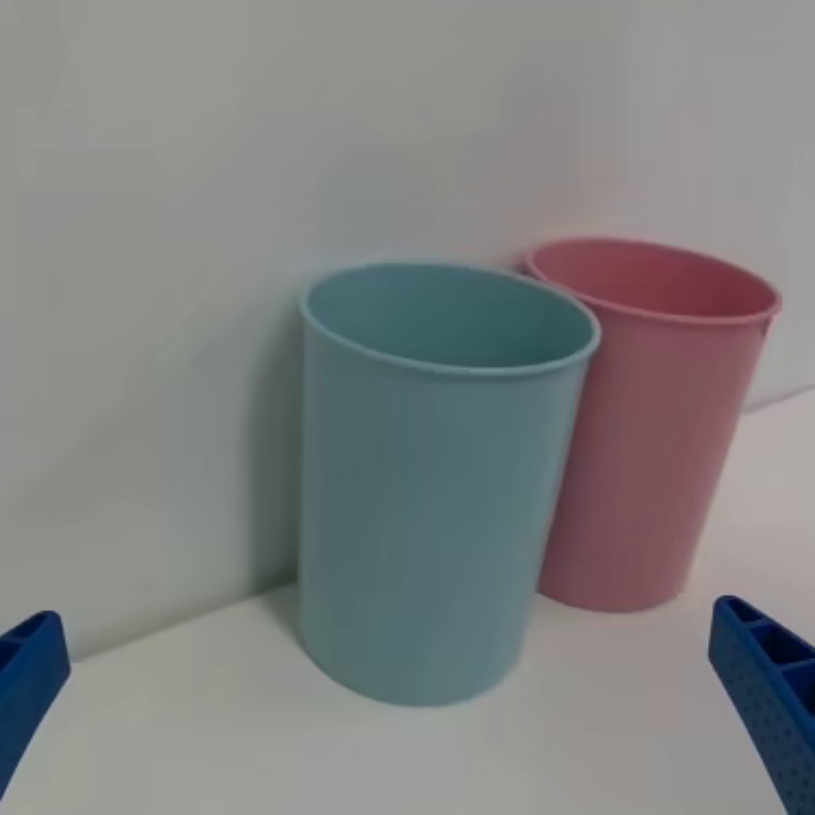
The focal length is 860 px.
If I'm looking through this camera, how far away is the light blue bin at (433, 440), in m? Depth: 0.425 metres.
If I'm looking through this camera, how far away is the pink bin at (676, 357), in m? Depth: 0.505 metres.
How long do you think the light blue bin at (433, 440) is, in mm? Best guess, 264 millimetres.
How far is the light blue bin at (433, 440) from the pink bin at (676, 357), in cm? The distance is about 17.4 centimetres.
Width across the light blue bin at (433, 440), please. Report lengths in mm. My estimate is 143 millimetres.
